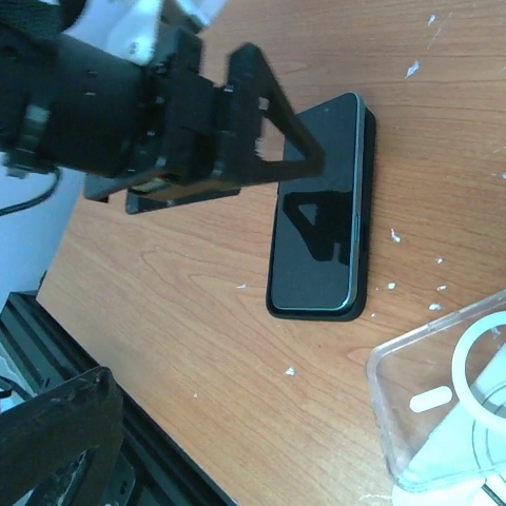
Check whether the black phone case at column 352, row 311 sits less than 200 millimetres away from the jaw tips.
yes
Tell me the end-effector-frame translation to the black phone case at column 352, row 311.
19 millimetres to the right, 76 millimetres down, 137 millimetres forward
